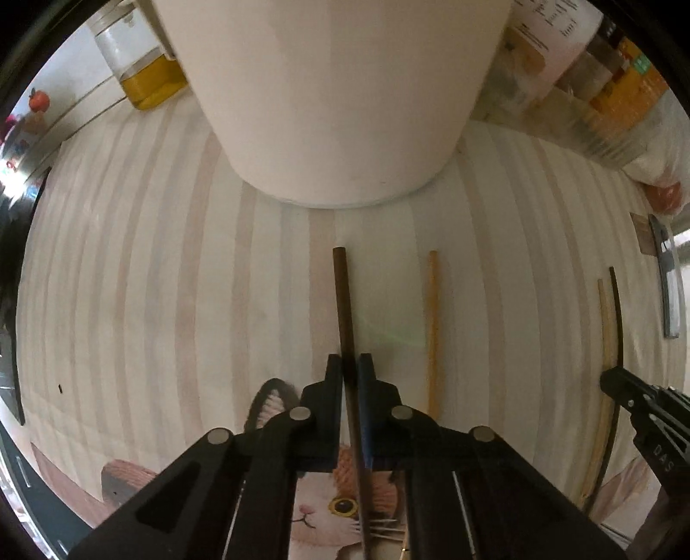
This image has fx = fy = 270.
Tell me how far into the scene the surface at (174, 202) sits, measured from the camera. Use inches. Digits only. 6
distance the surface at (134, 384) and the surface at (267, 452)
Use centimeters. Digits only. 15
